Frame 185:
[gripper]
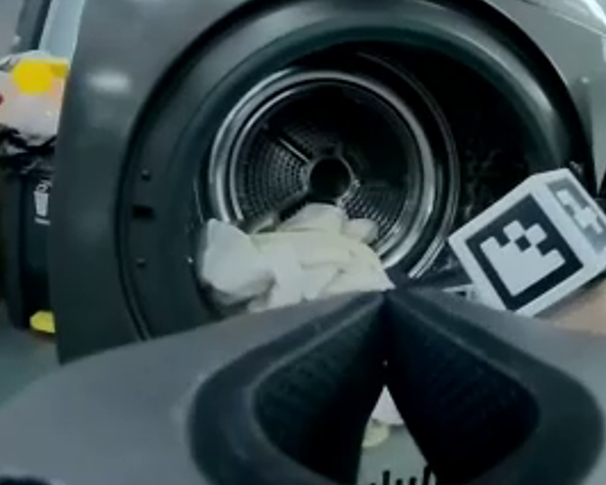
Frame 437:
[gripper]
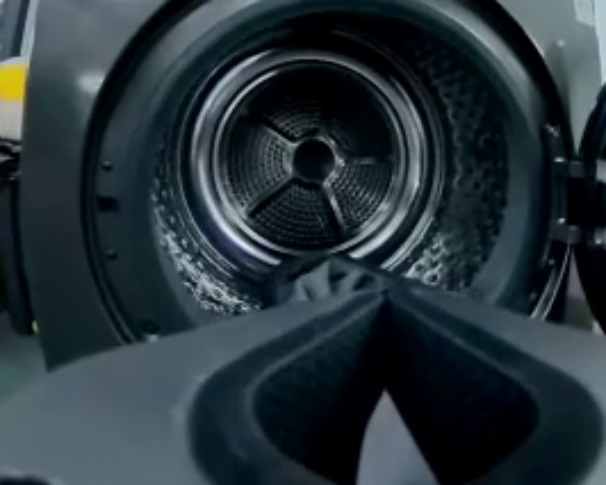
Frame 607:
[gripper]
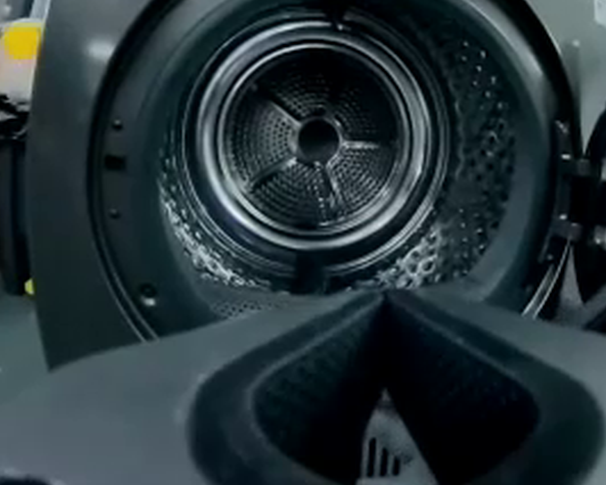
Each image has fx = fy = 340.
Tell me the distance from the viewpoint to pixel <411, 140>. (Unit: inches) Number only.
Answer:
28.6
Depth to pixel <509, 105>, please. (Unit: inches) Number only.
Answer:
12.3
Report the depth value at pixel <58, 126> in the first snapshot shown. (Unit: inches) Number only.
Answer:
10.3
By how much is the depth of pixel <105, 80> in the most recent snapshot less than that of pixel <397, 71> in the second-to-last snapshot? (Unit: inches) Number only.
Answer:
16.5
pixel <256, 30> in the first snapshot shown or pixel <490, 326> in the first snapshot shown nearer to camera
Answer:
pixel <490, 326> in the first snapshot shown
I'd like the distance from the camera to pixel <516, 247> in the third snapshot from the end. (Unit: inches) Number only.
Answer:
6.8
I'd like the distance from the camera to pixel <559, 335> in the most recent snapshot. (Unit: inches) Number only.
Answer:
2.6
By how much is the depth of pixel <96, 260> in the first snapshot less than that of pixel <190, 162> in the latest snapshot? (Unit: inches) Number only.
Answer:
16.2
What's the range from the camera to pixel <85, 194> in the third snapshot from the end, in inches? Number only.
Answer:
10.6
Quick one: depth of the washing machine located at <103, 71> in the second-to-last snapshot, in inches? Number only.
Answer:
9.4
